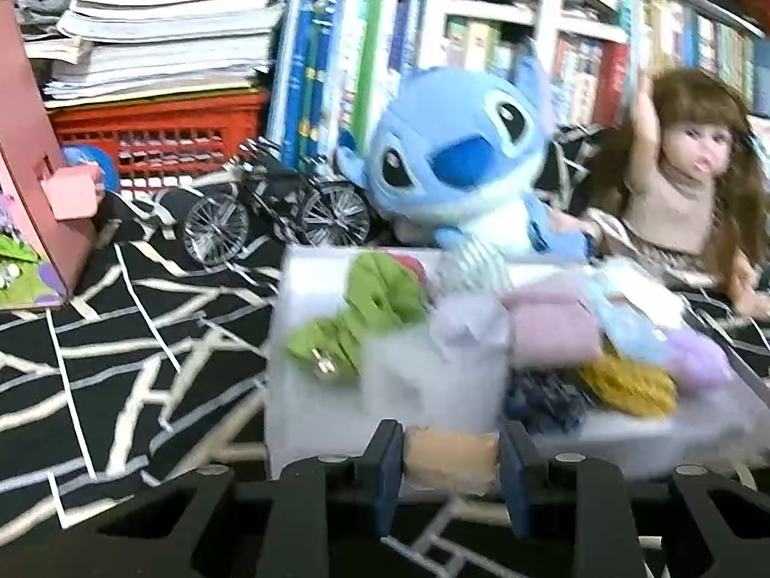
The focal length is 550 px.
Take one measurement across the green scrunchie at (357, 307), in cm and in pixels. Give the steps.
Physical size ~ 8.9 cm
Edges: (316, 377), (414, 258)
Size in the image = sqrt((414 - 316)**2 + (377 - 258)**2) = 154 px
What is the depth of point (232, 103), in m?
0.420
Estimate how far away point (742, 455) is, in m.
0.296
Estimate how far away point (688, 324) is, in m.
0.394
